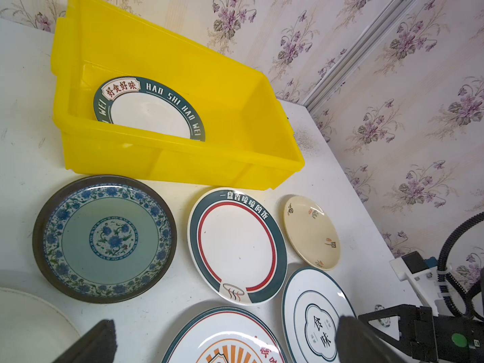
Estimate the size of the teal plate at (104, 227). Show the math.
Actual span: about 14.4 cm
Edge pixels: (104, 175), (104, 302)
Apparent span = 302 - 175 = 127 px
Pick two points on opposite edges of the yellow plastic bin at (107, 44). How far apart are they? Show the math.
Actual span: about 24.7 cm
Edge pixels: (171, 181), (184, 38)
Apparent span = sqrt((184 - 171)^2 + (181 - 38)^2) = 144 px
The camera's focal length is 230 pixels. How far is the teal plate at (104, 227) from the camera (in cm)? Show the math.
Depth = focal length * actual span / apparent span = 230 * 14.4 / 127 = 26.1 cm
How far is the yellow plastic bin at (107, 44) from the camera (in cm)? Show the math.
Depth = focal length * actual span / apparent span = 230 * 24.7 / 144 = 39.5 cm
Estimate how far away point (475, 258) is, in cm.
55.8
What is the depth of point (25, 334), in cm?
20.5
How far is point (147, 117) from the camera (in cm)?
39.4
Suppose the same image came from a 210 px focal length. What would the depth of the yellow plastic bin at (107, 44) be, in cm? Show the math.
Depth = focal length * actual span / apparent span = 210 * 24.7 / 144 = 36.0 cm
